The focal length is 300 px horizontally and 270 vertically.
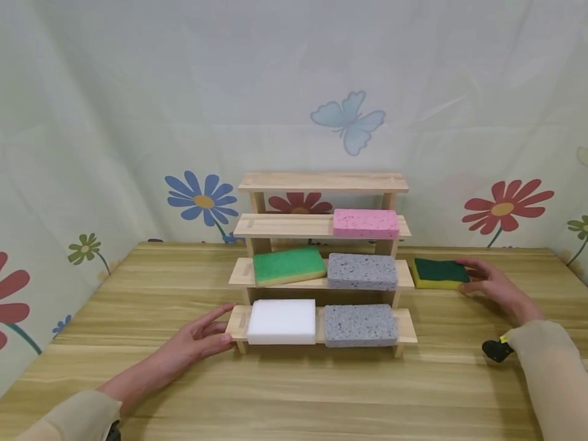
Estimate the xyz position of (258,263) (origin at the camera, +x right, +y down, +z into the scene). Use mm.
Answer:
(-58, 78, 499)

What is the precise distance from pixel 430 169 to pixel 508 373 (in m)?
0.394

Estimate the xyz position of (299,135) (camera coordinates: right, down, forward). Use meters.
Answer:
(0.010, -0.168, 0.537)

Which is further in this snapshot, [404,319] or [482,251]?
[482,251]

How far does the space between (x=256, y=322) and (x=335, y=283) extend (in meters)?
0.136

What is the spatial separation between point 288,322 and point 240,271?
0.425 feet

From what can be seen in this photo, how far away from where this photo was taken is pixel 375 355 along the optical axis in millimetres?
480

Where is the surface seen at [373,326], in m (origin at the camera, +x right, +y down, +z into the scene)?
(0.120, 0.175, 0.442)

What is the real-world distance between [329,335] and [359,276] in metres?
0.105

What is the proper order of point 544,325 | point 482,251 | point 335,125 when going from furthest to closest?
1. point 482,251
2. point 335,125
3. point 544,325

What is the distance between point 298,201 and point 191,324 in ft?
1.056

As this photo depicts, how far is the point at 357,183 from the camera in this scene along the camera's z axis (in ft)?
1.714

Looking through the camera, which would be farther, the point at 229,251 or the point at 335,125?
the point at 229,251

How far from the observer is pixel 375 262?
1.573 feet

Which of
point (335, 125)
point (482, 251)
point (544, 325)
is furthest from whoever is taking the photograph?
point (482, 251)

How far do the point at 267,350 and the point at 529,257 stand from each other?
0.625 m

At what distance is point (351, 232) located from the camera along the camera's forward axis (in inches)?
18.91

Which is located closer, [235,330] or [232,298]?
[235,330]

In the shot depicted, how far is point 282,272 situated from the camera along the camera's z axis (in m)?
0.476

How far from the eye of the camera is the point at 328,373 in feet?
1.515

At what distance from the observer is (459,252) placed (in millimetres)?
677

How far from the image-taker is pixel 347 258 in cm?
49.0

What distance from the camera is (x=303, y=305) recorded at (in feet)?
1.516
